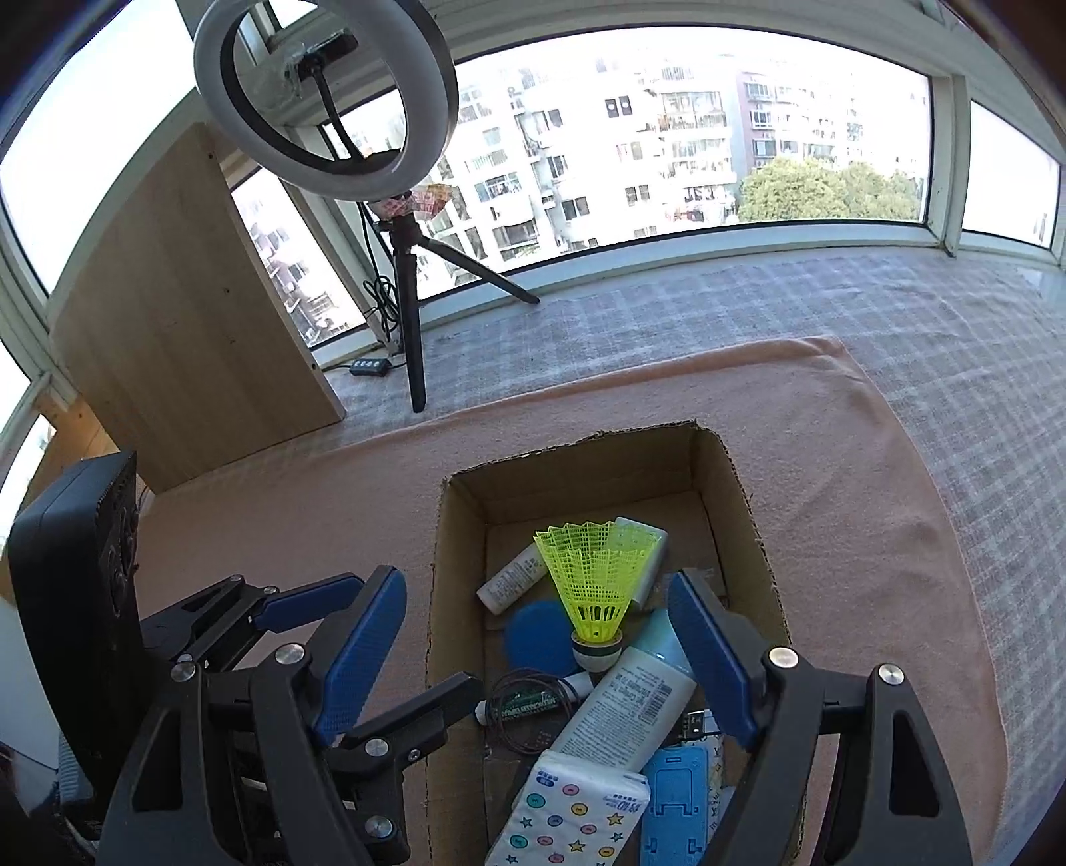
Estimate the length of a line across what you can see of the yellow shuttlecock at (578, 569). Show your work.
Physical span ~ 4.8 cm
Opposite edges: (542, 554), (631, 592)
Span in pixels = sqrt((631 - 542)**2 + (592 - 554)**2) = 97 px
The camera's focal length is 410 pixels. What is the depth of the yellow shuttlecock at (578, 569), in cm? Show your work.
Distance from the camera = focal length * physical span / span in pixels = 410 * 4.8 / 97 = 20.3 cm
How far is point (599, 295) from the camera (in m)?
0.444
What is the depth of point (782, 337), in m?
0.331
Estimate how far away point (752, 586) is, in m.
0.181
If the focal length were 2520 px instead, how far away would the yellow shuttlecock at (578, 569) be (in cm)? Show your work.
Distance from the camera = focal length * physical span / span in pixels = 2520 * 4.8 / 97 = 124.7 cm
